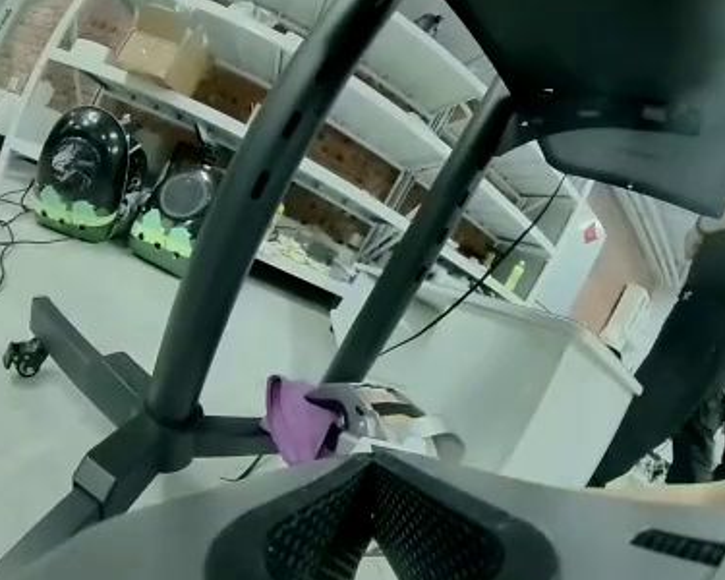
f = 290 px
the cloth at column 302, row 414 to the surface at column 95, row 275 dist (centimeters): 77.5
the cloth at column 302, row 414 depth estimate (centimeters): 29.4
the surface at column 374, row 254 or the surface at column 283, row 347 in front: surface at column 283, row 347
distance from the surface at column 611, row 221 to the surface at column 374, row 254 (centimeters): 287.6
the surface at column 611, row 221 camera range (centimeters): 271.0
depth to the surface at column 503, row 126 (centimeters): 31.3
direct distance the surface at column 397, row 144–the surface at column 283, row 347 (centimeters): 131.7
